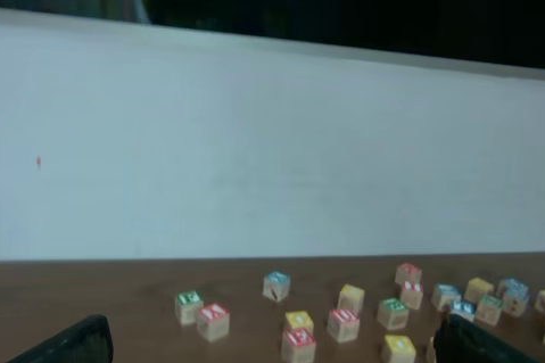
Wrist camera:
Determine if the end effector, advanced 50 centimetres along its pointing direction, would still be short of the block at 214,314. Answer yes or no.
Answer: no
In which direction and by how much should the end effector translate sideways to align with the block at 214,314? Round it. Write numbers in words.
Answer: left: seven centimetres
